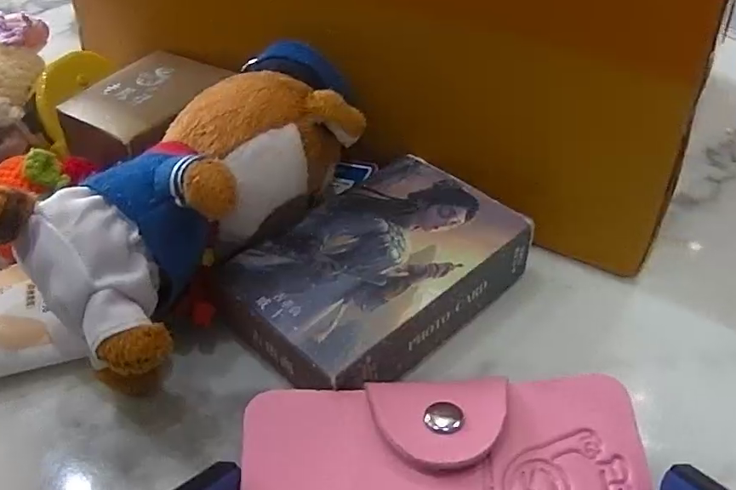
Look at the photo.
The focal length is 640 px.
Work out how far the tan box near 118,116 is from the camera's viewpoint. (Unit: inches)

7.9

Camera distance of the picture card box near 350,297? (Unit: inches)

6.9

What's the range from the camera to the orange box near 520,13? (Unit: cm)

16.8

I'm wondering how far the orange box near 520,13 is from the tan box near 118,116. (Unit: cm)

14.5

